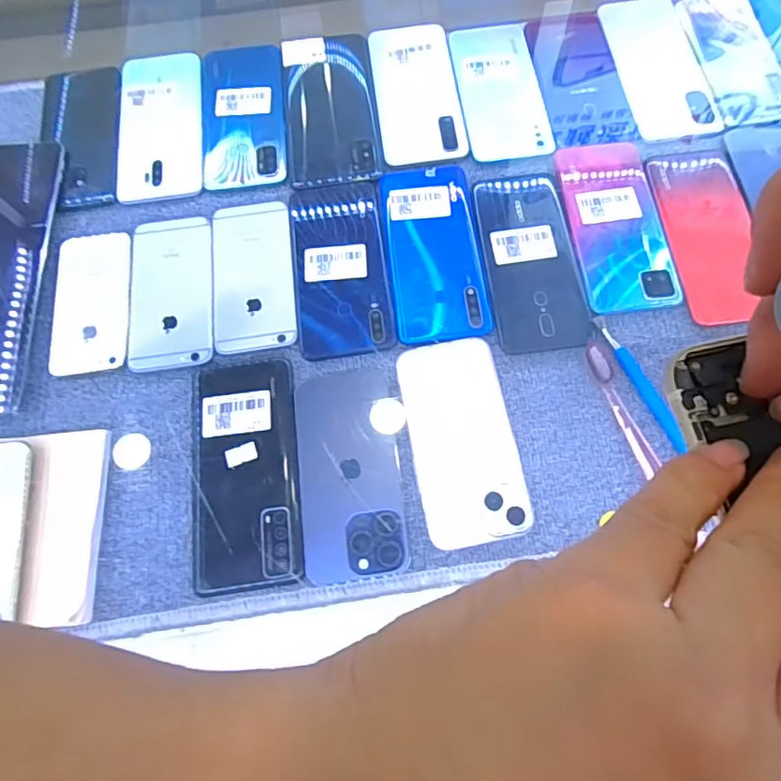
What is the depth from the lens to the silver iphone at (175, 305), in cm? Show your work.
Opposite edges: (170, 220), (169, 370)
True size parallel to the image plane ≈ 12.4 cm
Apparent size = √((170 − 169)² + (370 − 220)²) = 150 px
Focal length ≈ 570 px
Distance = focal length × true size ÷ apparent size = 570 × 12.4 ÷ 150 = 47.1 cm
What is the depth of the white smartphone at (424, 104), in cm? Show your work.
Opposite edges: (408, 27), (428, 163)
True size parallel to the image plane ≈ 12.8 cm
Apparent size = √((428 − 408)² + (163 − 27)²) = 137 px
Distance = focal length × true size ÷ apparent size = 570 × 12.8 ÷ 137 = 53.3 cm
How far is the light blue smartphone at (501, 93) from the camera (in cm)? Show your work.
Opposite edges: (486, 27), (515, 159)
True size parallel to the image plane ≈ 12.5 cm
Apparent size = √((515 − 486)² + (159 − 27)²) = 135 px
Distance = focal length × true size ÷ apparent size = 570 × 12.5 ÷ 135 = 52.8 cm
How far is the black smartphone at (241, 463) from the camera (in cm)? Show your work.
Opposite edges: (237, 365), (249, 590)
True size parallel to the image plane ≈ 16.4 cm
Apparent size = √((249 − 237)² + (590 − 365)²) = 225 px
Distance = focal length × true size ÷ apparent size = 570 × 16.4 ÷ 225 = 41.5 cm
